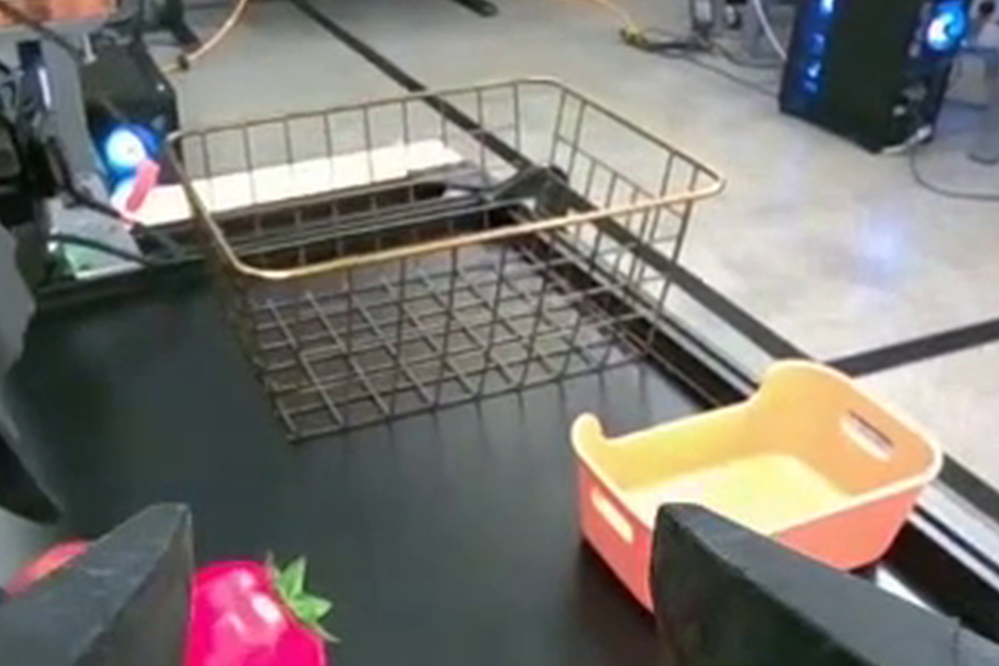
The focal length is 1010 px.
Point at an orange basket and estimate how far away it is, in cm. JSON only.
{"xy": [800, 460], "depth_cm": 52.0}
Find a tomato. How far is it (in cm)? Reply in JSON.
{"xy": [257, 655], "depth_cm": 36.9}
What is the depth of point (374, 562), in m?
0.488
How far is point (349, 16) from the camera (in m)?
4.346
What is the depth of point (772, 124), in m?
3.225
